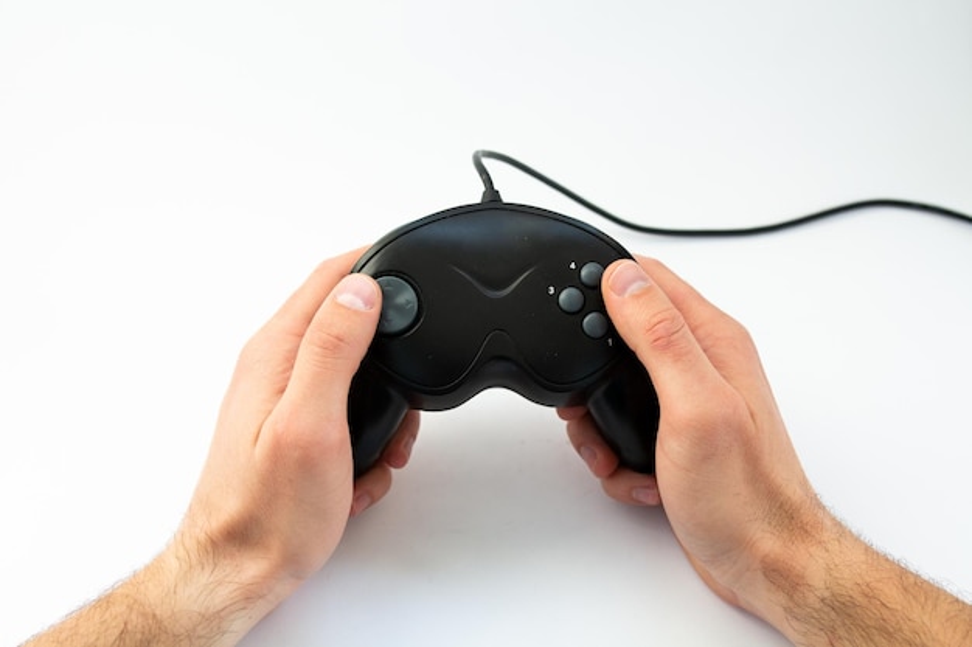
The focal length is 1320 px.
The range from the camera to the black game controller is 61.2 cm.
